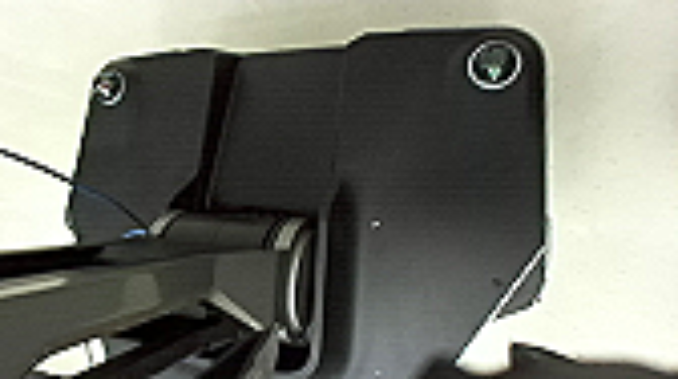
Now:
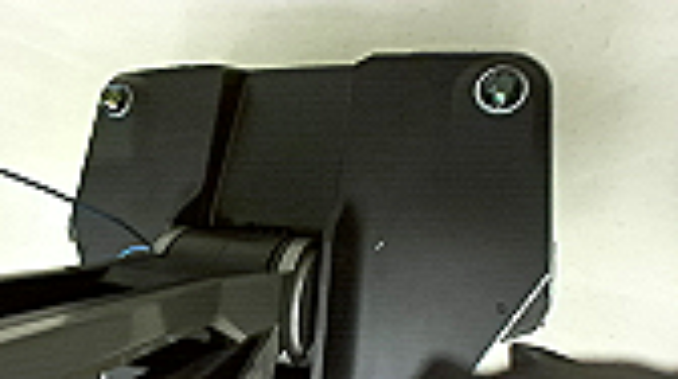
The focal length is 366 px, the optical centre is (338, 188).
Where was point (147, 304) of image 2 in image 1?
[142, 273]
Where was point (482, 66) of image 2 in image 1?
[473, 42]
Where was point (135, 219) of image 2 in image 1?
[132, 203]
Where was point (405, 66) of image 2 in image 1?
[398, 44]
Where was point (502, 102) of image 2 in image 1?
[494, 78]
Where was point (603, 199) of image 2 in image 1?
[599, 177]
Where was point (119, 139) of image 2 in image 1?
[112, 126]
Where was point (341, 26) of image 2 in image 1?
[334, 10]
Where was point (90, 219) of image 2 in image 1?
[87, 207]
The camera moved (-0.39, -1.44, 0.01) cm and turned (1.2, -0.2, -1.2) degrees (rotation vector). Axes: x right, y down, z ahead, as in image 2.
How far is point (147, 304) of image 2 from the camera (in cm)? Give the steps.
Same point in image 1: (142, 273)
Lens distortion: small
With the camera's turn undone = (142, 273) rotated by (-1.2, 0.2, 1.2) degrees = (141, 277)
Parallax in y = 277 - 304 = -27 px
Pixels from centre = 277 - 188 = 89 px
Depth = (focal length * move down - pixels from centre * move ahead) / parallax = (366 * (-1.44) - 89 * 0.01) / (-27) = (-527.04 - 0.89) / (-27) = -527.93 / (-27) = 19.6 cm
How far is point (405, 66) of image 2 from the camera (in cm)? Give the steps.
Same point in image 1: (398, 44)
Lens distortion: small
With the camera's turn undone = (398, 44) rotated by (-1.2, 0.2, 1.2) degrees = (402, 54)
Parallax in y = 54 - 66 = -12 px
Pixels from centre = 54 - 188 = -134 px
Depth = (focal length * move down - pixels from centre * move ahead) / parallax = (366 * (-1.44) - (-134) * 0.01) / (-12) = (-527.04 - (-1.34)) / (-12) = -525.7 / (-12) = 43.8 cm
